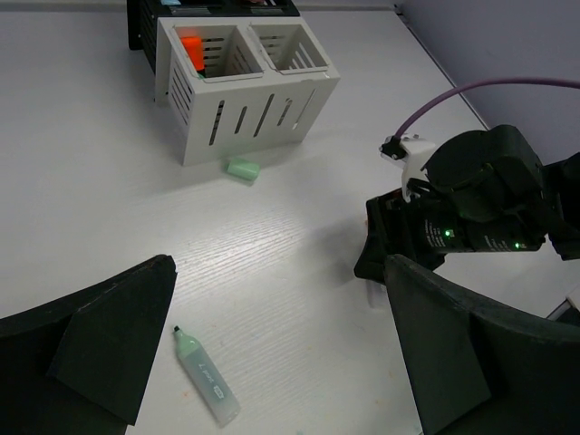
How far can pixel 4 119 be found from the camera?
0.395 m

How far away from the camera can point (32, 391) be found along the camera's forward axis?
0.070m

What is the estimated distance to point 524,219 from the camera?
291mm

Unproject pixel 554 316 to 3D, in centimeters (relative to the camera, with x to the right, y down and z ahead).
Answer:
(41.5, 14.9, 55.7)

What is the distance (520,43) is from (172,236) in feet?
2.473

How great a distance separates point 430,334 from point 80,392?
94 millimetres

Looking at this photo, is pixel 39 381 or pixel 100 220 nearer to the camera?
pixel 39 381

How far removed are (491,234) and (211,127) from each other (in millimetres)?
307

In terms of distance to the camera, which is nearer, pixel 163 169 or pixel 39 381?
pixel 39 381

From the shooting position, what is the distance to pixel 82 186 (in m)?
0.392

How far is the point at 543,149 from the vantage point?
2.343 ft

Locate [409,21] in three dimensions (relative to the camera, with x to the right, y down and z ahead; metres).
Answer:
(0.289, -0.499, 0.872)

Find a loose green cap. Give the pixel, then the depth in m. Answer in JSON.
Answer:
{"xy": [244, 169], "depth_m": 0.457}

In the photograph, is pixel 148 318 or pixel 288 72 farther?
pixel 288 72

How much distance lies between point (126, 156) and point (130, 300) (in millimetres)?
365

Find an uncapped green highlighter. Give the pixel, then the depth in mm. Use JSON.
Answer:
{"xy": [207, 380], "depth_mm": 339}

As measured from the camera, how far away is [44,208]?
1.207 feet

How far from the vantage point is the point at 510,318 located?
78 millimetres

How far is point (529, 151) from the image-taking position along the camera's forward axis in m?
0.279
